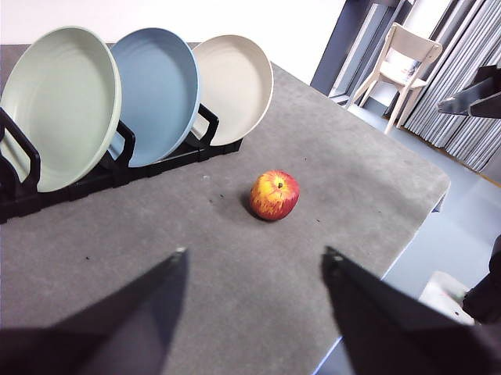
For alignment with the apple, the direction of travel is right.
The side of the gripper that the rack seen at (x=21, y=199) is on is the left.
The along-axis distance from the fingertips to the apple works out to 37 cm.
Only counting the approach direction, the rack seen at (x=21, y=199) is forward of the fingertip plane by 26 cm.
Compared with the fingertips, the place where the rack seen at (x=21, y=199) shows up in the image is higher.
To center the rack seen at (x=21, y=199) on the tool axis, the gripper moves 27 cm left and 8 cm down.
